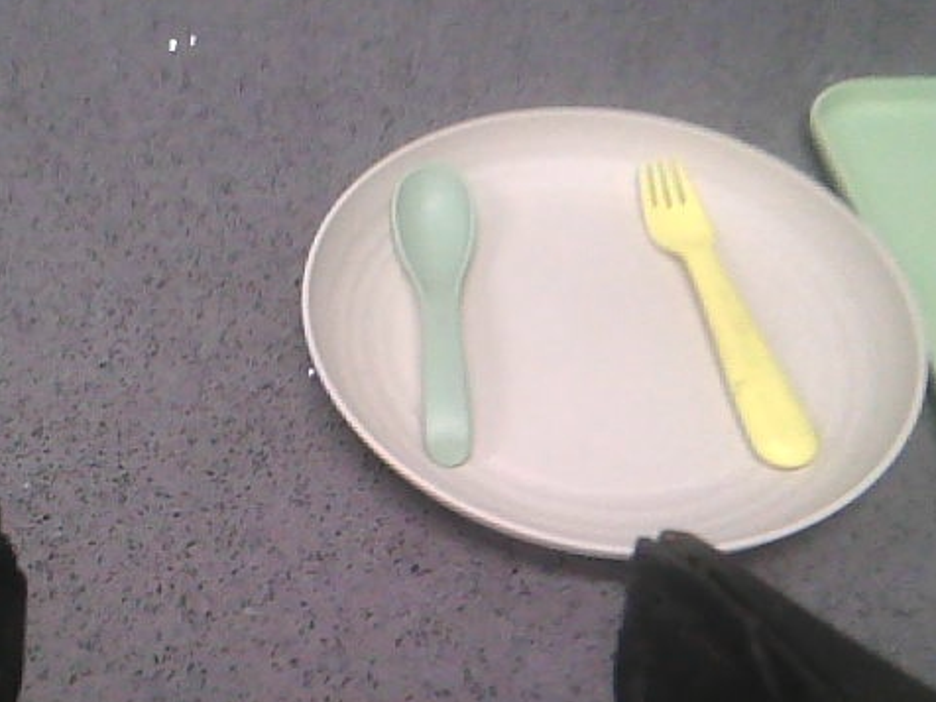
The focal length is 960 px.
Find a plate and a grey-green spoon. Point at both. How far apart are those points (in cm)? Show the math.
Plate: pixel (610, 443), depth ~ 35.5 cm
Grey-green spoon: pixel (431, 211), depth ~ 40.8 cm
Difference across the image ~ 11.2 cm
Depth difference = 40.8 - 35.5 = 5.3 cm
Distance = sqrt(difference across the image**2 + depth difference**2) = sqrt(11.2**2 + 5.3**2) = 12.4 cm
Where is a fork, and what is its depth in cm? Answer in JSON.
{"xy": [777, 423], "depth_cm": 34.2}
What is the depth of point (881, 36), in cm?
51.1
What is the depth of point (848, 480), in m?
0.32
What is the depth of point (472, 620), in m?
0.31
